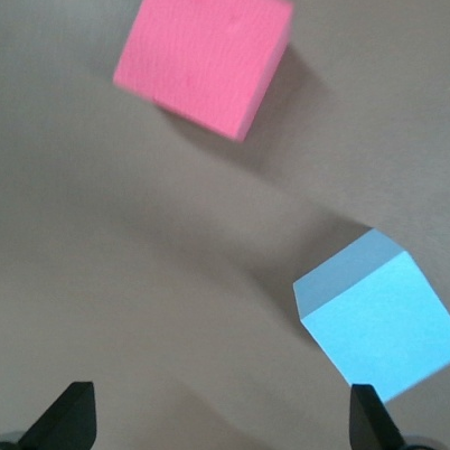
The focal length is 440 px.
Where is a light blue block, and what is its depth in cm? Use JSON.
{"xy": [372, 311], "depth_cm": 20.1}
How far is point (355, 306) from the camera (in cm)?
20.1
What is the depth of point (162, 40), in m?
0.182
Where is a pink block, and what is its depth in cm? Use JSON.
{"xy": [207, 40], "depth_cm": 18.1}
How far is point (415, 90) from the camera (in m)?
0.238
